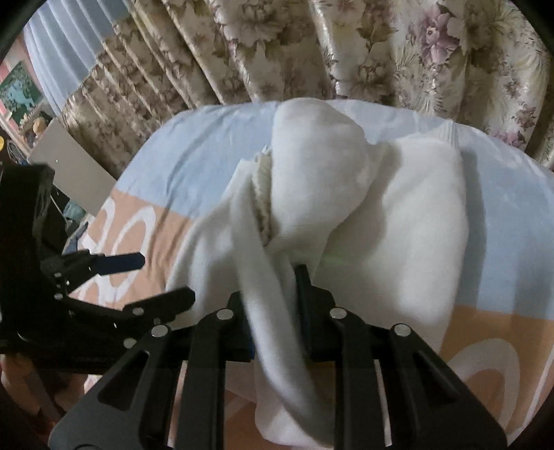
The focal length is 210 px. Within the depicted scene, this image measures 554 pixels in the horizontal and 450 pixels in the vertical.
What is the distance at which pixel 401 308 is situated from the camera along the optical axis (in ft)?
0.332

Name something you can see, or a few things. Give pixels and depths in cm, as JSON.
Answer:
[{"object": "white garment", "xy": [364, 221], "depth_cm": 13.3}]

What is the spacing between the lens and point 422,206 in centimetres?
12.1

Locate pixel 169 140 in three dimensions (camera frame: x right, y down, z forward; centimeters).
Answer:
(-21.3, -16.0, 36.3)

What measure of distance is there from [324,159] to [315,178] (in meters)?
0.015

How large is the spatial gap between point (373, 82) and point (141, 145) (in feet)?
4.812

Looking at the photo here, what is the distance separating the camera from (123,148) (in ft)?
3.876

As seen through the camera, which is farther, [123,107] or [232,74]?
[123,107]

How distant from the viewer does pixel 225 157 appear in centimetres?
28.1

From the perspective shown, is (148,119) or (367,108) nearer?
(367,108)

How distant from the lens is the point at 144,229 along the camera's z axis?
0.860 feet

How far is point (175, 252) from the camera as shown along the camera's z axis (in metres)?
0.224

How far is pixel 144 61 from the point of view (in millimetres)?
478

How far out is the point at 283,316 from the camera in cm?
8.6

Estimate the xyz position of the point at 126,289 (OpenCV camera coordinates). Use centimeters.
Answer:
(-19.9, 9.0, 22.0)

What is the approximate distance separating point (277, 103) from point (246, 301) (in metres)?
0.320

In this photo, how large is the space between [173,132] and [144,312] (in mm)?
387

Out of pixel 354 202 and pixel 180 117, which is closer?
pixel 354 202
